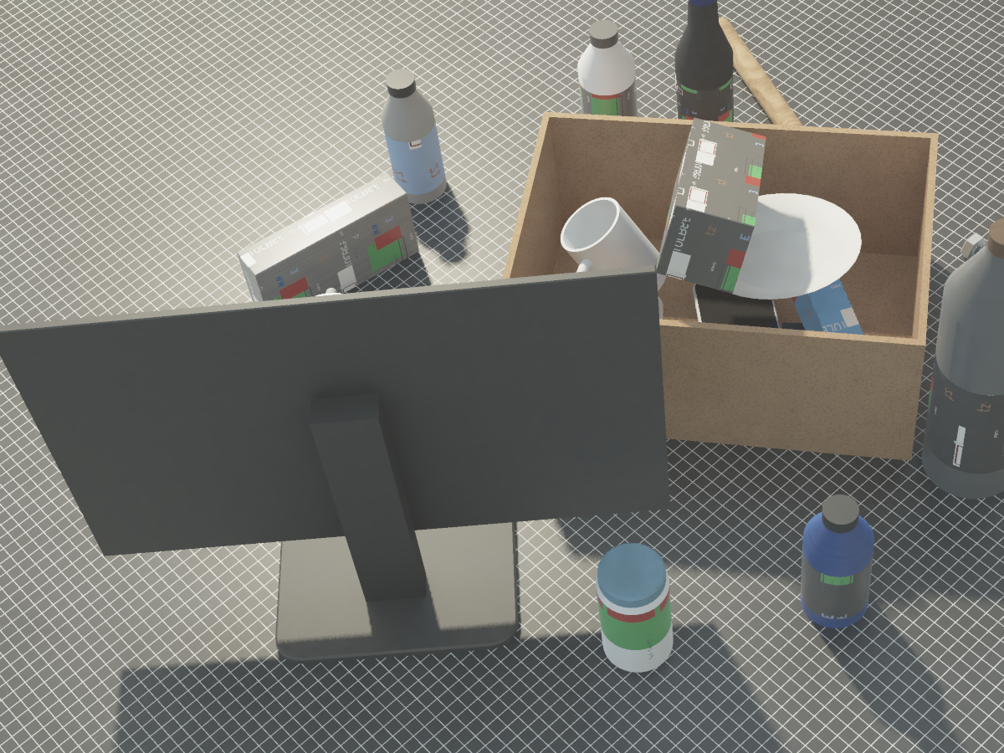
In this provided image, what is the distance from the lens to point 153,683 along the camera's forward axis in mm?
1601

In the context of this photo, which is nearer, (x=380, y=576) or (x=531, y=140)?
(x=380, y=576)

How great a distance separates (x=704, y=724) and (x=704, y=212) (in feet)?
1.44

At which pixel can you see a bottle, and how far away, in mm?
(837, 564), 1485 mm

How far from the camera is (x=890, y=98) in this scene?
1.96 m

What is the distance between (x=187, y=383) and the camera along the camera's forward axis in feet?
4.62

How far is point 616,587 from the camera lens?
1.47 m

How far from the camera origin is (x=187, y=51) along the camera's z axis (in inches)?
84.18

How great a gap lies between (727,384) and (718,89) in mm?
370

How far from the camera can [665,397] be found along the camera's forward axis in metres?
1.66

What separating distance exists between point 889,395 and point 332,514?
0.51 metres

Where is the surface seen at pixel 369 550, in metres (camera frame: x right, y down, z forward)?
(-0.116, 0.152, 1.554)

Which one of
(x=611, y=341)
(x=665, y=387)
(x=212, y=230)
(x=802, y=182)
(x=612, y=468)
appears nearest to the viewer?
(x=611, y=341)

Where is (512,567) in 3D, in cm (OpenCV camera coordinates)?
(1.0, 17.4, 162.5)

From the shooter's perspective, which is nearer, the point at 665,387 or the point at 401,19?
the point at 665,387

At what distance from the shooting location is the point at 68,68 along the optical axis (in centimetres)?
214.3

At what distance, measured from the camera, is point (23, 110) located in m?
2.10

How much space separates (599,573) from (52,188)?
2.889 feet
